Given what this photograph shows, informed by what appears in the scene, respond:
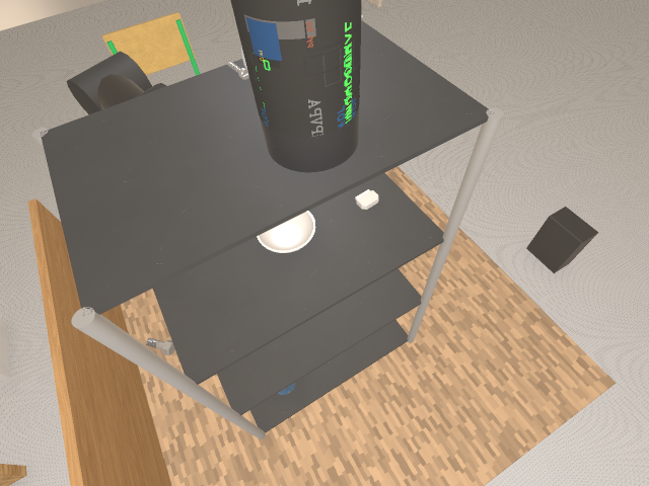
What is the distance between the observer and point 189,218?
0.312 m

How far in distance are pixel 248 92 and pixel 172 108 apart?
82 millimetres

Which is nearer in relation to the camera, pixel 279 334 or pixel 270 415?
pixel 279 334

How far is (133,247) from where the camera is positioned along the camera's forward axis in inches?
11.74

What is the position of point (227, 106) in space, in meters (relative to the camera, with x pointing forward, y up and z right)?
(0.393, 0.143, -0.102)

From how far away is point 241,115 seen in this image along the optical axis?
38.3 cm

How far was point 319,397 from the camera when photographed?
824 mm

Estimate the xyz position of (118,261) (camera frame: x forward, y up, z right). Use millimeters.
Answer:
(291, -15, -160)

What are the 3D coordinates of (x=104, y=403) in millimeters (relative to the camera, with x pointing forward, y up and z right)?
(824, -354, -483)

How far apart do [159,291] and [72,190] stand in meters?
0.210

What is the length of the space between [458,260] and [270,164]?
78.3 centimetres

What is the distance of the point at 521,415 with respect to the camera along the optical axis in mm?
783

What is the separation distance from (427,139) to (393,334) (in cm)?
63.2

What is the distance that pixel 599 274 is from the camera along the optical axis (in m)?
1.951

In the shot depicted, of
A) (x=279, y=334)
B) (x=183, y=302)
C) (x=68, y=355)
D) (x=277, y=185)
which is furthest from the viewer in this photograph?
(x=68, y=355)

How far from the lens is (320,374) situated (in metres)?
0.850

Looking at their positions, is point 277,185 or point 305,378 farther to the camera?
point 305,378

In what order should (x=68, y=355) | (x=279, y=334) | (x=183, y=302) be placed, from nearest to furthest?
(x=279, y=334), (x=183, y=302), (x=68, y=355)

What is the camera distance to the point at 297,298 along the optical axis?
49.6 cm

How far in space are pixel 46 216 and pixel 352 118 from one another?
41.34 inches

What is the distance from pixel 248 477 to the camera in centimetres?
75.1

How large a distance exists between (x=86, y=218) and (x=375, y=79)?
1.027 feet
